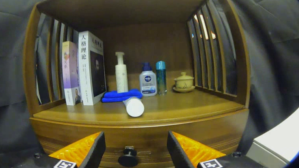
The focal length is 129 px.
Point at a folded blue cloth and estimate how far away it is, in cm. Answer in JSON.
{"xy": [120, 95], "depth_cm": 42.0}
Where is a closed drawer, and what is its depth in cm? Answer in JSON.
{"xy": [139, 140], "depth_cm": 22.2}
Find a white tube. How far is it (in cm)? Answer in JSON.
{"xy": [133, 106], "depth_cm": 25.0}
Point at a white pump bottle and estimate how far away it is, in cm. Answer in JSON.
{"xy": [120, 72], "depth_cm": 48.2}
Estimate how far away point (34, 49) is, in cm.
26.9
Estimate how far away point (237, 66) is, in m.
0.243
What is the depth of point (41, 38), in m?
0.733
